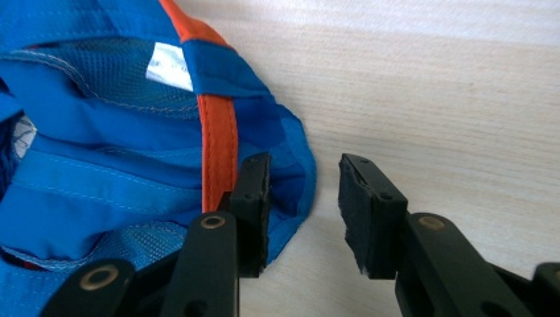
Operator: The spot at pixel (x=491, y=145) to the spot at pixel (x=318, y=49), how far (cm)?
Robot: 7.7 centimetres
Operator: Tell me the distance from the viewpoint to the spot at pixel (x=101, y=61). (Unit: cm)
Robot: 13.4 centimetres
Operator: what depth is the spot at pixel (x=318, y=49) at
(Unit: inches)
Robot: 4.8 inches
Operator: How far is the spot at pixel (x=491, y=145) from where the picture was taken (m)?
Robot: 0.107 metres
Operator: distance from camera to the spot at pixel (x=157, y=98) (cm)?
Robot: 13.9 centimetres
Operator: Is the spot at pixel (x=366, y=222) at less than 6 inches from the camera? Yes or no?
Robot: Yes
